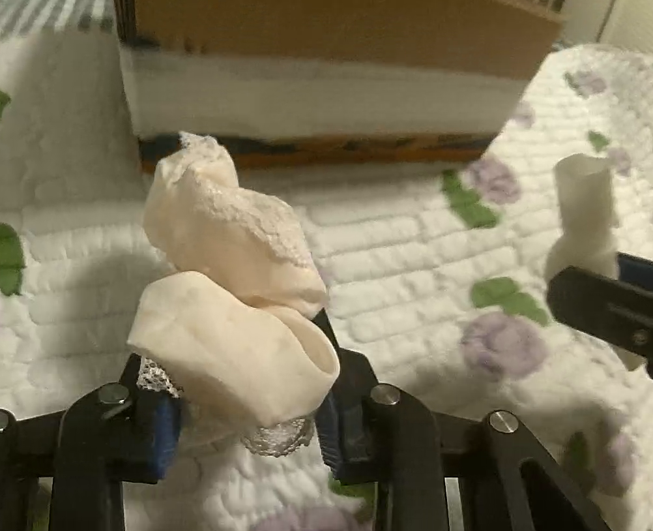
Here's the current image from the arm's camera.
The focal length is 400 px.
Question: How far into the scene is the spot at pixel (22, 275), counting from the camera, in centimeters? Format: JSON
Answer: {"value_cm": 12.9}

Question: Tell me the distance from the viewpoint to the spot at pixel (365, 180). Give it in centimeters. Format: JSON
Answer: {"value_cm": 20.9}

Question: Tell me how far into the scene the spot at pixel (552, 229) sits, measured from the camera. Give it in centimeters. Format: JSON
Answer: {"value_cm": 23.6}

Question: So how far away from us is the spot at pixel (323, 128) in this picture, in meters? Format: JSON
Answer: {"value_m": 0.175}

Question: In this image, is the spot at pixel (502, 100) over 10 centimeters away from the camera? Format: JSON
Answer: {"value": true}

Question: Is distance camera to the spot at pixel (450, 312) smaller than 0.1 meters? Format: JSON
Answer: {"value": false}

